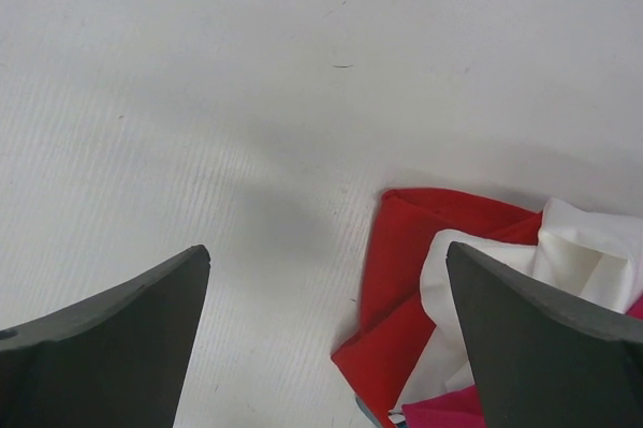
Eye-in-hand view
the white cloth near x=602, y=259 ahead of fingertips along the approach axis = 0.04 meters
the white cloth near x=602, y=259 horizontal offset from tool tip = right: 0.15 meters
